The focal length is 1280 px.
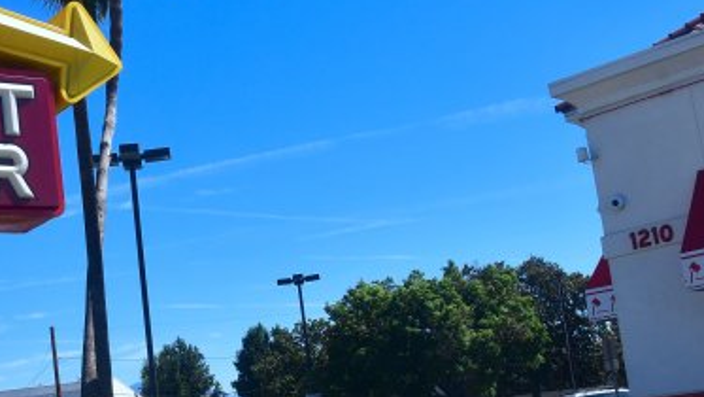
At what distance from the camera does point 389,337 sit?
56.7m

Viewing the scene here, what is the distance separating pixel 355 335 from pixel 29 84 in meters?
44.6

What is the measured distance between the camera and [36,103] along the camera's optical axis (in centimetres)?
1329

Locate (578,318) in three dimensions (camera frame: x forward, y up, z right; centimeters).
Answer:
(7213, -659, 1233)

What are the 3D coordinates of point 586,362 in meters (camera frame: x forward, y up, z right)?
(70.04, -8.71, 12.37)

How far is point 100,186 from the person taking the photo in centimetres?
2302

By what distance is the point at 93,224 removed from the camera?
21.8 meters

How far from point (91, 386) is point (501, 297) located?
135 feet

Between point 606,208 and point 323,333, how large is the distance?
46.2 m

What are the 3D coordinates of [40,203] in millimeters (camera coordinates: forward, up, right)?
(13053, -48, -3229)

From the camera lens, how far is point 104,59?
1400 cm

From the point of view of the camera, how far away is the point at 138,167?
101ft

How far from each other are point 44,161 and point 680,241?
9488 millimetres

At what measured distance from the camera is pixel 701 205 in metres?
18.1

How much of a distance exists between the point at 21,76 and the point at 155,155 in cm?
1712

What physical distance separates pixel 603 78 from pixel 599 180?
1.56 metres

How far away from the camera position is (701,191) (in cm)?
1818

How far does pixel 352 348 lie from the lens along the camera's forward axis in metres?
57.2
